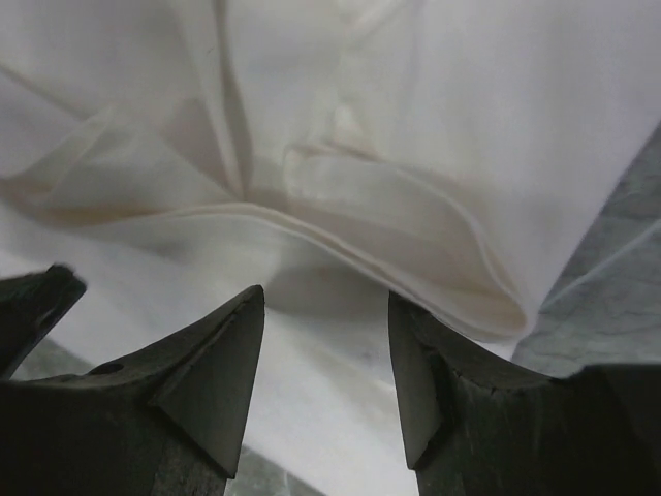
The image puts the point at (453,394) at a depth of 6.2 cm.
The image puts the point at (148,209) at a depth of 15.3 cm.
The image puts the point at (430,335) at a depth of 9.6 cm.
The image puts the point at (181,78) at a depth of 15.1 cm.
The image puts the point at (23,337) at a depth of 12.2 cm.
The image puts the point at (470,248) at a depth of 13.5 cm.
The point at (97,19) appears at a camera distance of 14.8 cm.
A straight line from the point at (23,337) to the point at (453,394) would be 12.8 cm long.
